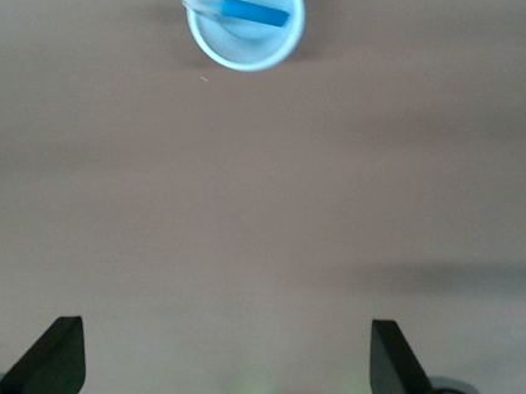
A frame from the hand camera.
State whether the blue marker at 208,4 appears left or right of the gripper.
It's left for the blue marker at 208,4.

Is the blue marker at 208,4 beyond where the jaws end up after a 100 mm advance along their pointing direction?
yes

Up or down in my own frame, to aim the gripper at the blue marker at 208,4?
The gripper should go up.

